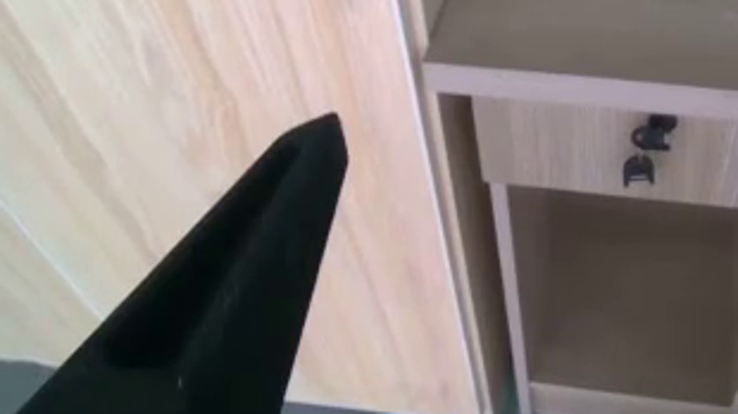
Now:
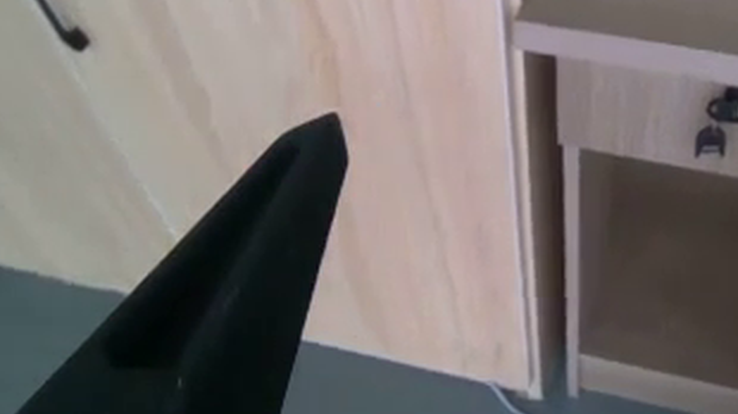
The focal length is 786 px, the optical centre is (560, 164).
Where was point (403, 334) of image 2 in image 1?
[343, 381]
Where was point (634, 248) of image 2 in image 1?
[577, 267]
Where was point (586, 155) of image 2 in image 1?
[514, 191]
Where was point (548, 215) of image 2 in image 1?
[482, 250]
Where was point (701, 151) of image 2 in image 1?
[629, 179]
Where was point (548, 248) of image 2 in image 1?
[486, 283]
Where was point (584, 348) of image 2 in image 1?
[534, 377]
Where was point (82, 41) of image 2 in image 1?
out of view
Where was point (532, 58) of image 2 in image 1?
[445, 99]
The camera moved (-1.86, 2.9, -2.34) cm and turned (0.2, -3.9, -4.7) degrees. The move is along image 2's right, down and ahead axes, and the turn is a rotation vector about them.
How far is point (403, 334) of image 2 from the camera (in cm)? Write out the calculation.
Match in image 1: (343, 381)
Lens distortion: small
Corrected for the turn = (343, 381) rotated by (-0.2, 3.9, 4.7) degrees = (383, 364)
Shift in y = 364 - 334 = 30 px
Pixels from centre = 364 - 164 = 200 px
Depth = (focal length * move down - pixels from centre * move ahead) / shift = (786 * 2.9 - 200 * (-2.34)) / 30 = (2279.4 - (-468)) / 30 = 2747.4 / 30 = 91.6 cm
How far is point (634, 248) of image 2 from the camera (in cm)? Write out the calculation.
Match in image 1: (577, 267)
Lens distortion: small
Corrected for the turn = (577, 267) rotated by (-0.2, 3.9, 4.7) degrees = (622, 273)
Shift in y = 273 - 248 = 25 px
Pixels from centre = 273 - 164 = 109 px
Depth = (focal length * move down - pixels from centre * move ahead) / shift = (786 * 2.9 - 109 * (-2.34)) / 25 = (2279.4 - (-255.06)) / 25 = 2534.46 / 25 = 101.4 cm
